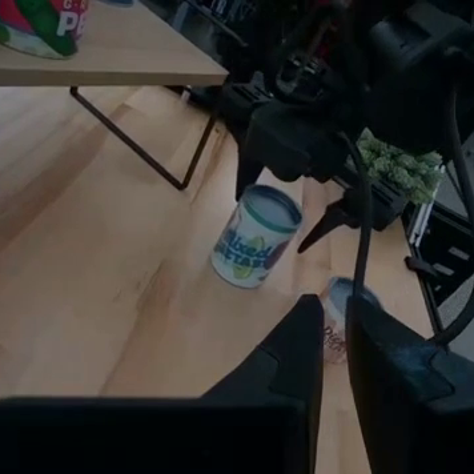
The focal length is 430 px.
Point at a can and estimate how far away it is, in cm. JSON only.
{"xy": [265, 220], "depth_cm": 38.7}
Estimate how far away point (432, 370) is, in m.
0.067
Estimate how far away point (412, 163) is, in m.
0.624
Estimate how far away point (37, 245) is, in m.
0.346
